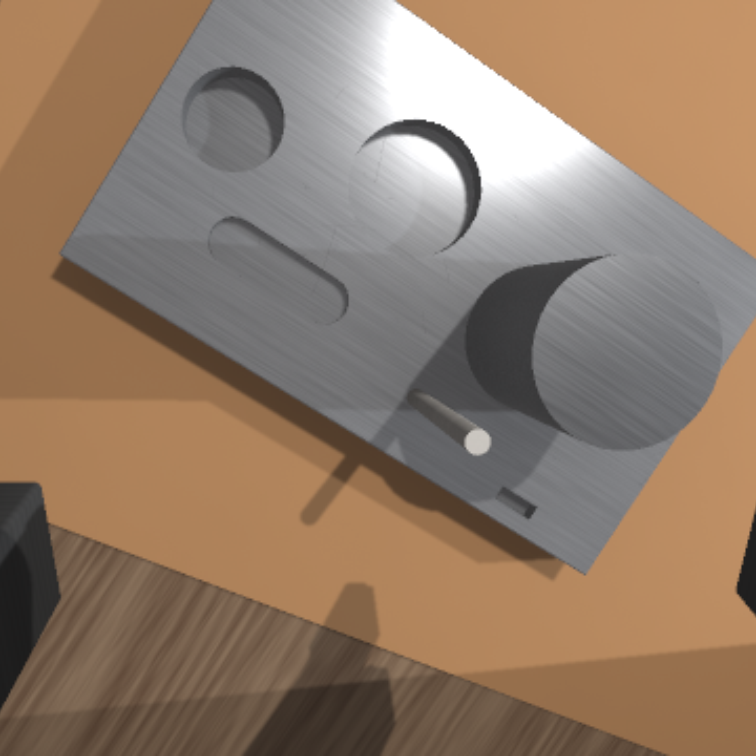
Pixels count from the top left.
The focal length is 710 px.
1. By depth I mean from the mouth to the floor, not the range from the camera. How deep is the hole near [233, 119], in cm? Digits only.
1.0
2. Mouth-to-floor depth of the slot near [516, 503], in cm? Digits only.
0.5
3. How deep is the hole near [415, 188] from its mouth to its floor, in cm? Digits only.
0.7
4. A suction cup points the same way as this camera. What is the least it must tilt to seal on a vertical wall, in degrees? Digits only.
80
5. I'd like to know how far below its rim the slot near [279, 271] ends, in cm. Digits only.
0.3
